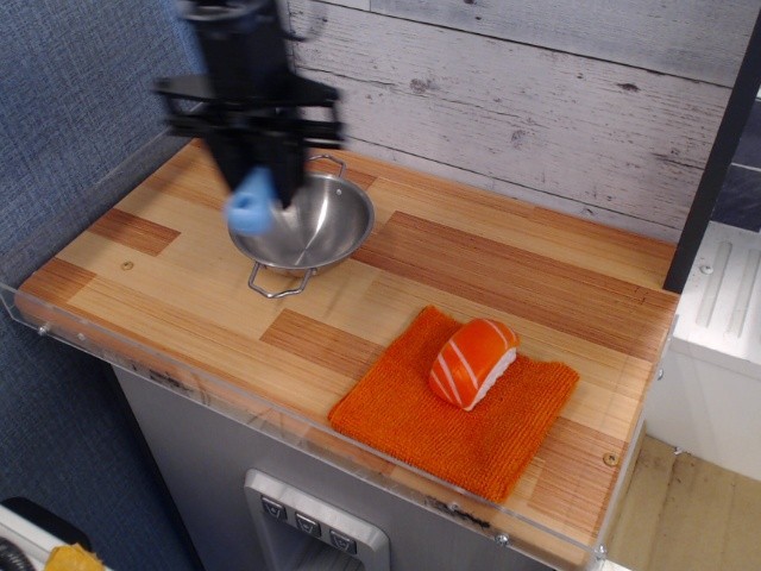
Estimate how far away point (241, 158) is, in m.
0.398
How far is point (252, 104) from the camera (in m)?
0.359
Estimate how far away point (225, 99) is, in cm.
36.3
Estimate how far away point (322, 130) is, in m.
0.367
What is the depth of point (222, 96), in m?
0.362
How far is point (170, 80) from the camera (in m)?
0.384
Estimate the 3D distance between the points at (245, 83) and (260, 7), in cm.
3.8
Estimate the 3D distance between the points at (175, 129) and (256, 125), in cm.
5.0
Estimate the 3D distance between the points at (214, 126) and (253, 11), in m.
0.069
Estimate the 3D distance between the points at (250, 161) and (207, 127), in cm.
3.8
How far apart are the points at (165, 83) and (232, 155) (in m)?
0.050
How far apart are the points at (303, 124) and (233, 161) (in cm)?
4.6
